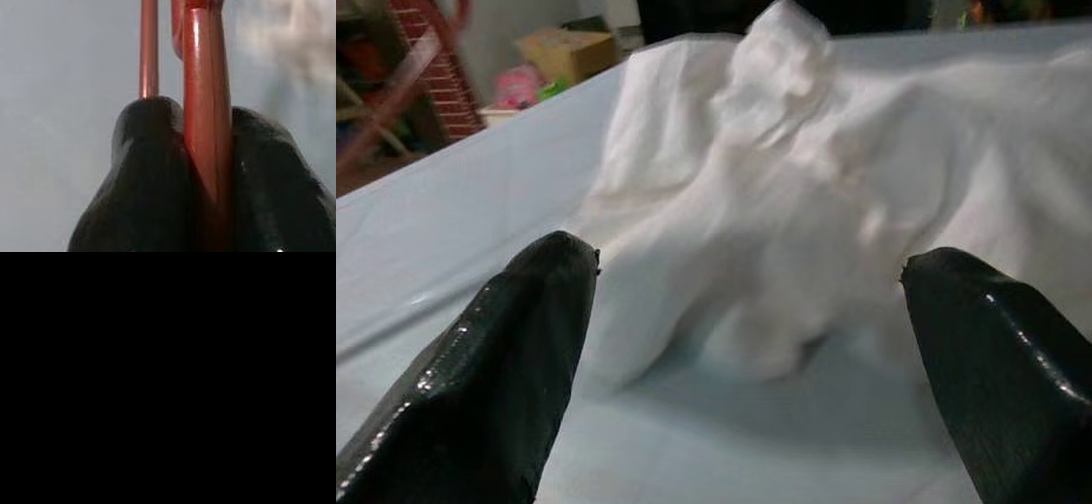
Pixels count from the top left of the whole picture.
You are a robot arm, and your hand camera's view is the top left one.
distance from the point at (x=176, y=178) to the point at (x=204, y=154) (centimetres)	0.8
the point at (x=227, y=133) depth estimate (centimetres)	7.5
measured depth of the point at (x=7, y=241) (centimetres)	21.2
nearer to lens (the point at (x=10, y=40) / the point at (x=217, y=178))	point at (x=217, y=178)
measured depth of the point at (x=176, y=178) (centimetres)	6.7
measured depth of the point at (x=149, y=148) (centimetres)	7.1
